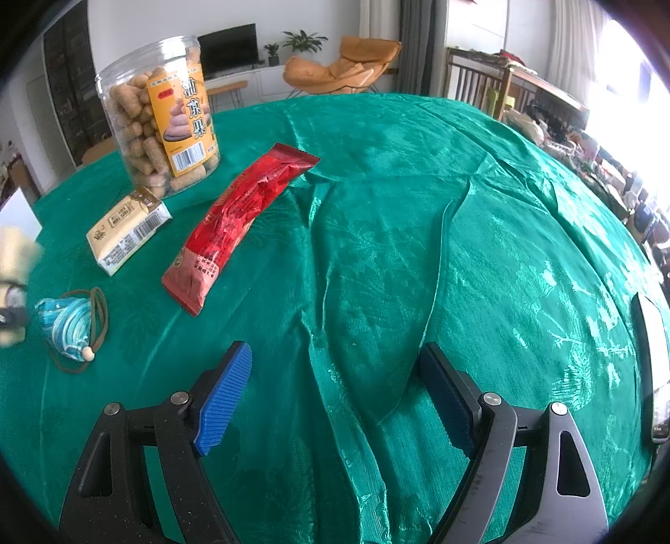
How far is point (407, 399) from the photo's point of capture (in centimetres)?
9.9

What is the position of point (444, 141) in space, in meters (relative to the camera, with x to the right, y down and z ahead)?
(0.137, -0.168, 0.264)

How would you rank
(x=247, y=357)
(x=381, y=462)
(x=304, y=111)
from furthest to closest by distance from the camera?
(x=304, y=111) > (x=247, y=357) > (x=381, y=462)

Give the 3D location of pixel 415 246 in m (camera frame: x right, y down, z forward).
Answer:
(0.052, -0.020, 0.155)

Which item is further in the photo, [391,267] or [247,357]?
[391,267]

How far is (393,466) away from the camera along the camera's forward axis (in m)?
0.082

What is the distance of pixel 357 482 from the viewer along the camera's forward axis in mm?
78

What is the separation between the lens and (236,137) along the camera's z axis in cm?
28.1

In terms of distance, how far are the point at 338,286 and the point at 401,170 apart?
0.457 feet

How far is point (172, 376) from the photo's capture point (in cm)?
10.5

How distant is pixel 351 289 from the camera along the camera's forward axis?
0.446 feet

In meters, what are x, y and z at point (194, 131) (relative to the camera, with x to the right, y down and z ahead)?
(-0.122, -0.130, 0.180)

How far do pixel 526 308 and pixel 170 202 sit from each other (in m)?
0.288

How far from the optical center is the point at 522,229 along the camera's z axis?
0.547 ft

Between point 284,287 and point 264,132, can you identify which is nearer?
point 284,287

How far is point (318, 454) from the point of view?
3.40 inches

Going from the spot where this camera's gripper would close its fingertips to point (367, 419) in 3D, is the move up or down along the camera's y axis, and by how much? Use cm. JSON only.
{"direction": "down", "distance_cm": 2.2}

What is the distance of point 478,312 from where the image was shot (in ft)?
0.408

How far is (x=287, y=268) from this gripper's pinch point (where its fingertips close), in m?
0.052

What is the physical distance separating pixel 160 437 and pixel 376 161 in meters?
0.246

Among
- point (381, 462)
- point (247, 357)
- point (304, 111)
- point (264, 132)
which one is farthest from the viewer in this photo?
point (304, 111)

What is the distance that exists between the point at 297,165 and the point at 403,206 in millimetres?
85

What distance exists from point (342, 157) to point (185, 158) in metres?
0.146

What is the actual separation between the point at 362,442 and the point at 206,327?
0.094m

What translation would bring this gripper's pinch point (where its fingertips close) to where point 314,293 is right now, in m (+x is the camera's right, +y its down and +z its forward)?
(-0.010, -0.028, 0.006)

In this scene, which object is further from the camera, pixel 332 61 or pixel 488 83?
pixel 332 61

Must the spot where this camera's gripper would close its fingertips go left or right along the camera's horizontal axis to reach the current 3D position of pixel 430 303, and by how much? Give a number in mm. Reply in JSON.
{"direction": "right", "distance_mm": 50}
